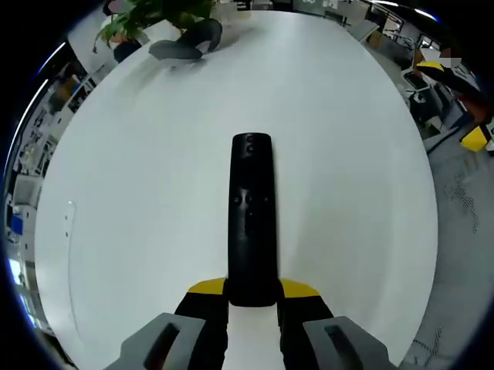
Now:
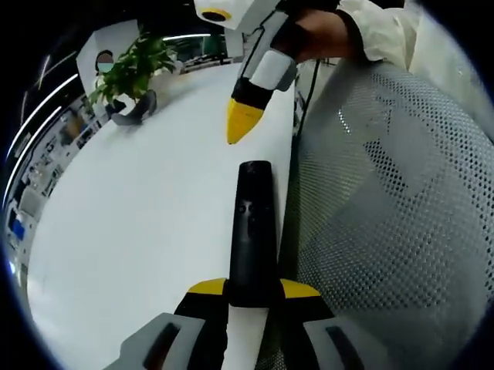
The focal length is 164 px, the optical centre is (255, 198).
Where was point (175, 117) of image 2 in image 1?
[277, 62]
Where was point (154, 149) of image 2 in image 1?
[292, 110]
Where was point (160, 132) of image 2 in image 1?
[270, 78]
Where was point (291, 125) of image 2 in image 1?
[417, 131]
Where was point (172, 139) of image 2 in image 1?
[314, 100]
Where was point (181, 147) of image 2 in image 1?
[346, 124]
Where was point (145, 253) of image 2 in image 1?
[372, 282]
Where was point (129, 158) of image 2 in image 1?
[229, 112]
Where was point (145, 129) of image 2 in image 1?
[221, 67]
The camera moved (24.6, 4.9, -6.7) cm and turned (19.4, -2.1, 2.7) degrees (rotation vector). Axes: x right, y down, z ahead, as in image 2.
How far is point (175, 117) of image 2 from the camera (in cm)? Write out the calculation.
Same point in image 1: (277, 62)
Lens distortion: too large to triangulate
Depth ≈ 34.8 cm
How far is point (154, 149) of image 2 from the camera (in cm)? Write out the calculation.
Same point in image 1: (292, 110)
Lens distortion: too large to triangulate
Depth ≈ 26.5 cm
